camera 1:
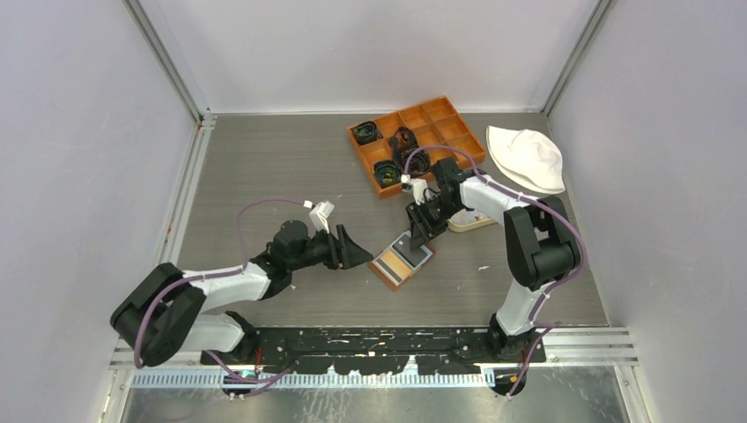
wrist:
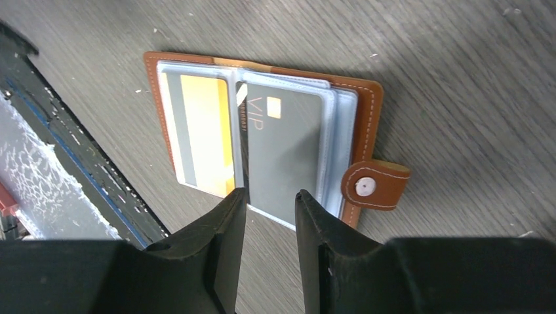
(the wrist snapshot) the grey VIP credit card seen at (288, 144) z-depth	0.154 meters
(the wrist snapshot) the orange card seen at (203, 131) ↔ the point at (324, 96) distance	0.093 meters
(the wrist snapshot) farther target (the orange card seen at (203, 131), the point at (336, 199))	the orange card seen at (203, 131)
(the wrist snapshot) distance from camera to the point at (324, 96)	0.130 meters
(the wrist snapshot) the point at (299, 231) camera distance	0.125 meters
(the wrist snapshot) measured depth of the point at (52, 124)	0.340 meters
